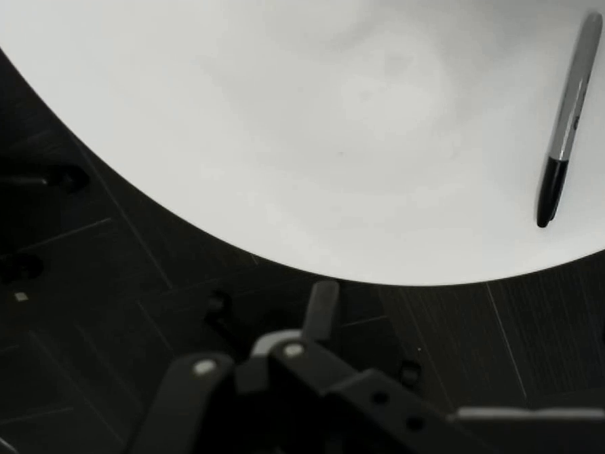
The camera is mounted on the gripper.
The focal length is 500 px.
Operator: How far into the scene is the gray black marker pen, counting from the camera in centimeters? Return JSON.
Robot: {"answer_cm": 29.3}
